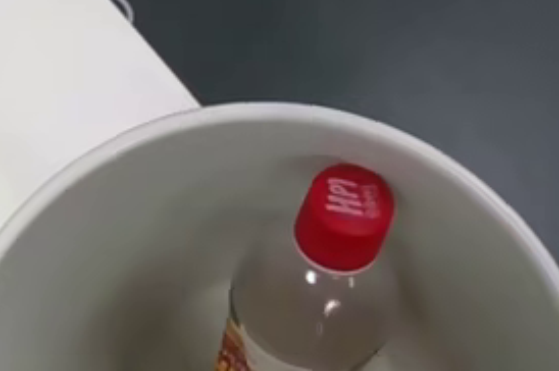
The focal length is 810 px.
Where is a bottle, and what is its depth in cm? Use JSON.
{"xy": [300, 321], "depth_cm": 30.6}
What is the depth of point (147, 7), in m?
1.338
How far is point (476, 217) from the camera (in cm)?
26.1
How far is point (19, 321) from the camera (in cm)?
29.2
